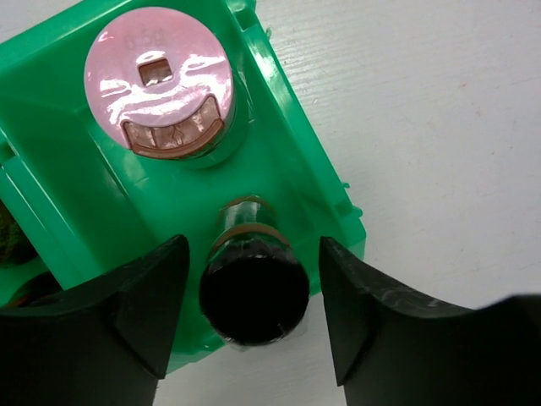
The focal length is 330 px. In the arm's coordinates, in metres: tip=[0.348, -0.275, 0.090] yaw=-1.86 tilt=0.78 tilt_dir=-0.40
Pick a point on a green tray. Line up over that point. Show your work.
Green tray: at (95, 205)
Where the gripper would land: (252, 243)
Gap right in the picture ≈ -0.077 m
Gap up in the picture ≈ 0.015 m
Picture right, in the arm's axes = (cos(yaw), sin(yaw)) = (cos(-1.86), sin(-1.86)) = (-0.285, -0.958)
Picture up, in the arm's axes = (-sin(yaw), cos(yaw)) = (0.958, -0.285)
Move = gap right * picture right + gap up * picture up = -0.077 * (-0.285, -0.958) + 0.015 * (0.958, -0.285) = (0.036, 0.069) m
New position = tip + move = (0.348, -0.275) + (0.036, 0.069) = (0.384, -0.206) m
Distance to move = sqrt(0.036^2 + 0.069^2) = 0.078 m
Lined up already (within 0.02 m)? 0.078 >= 0.02, so no
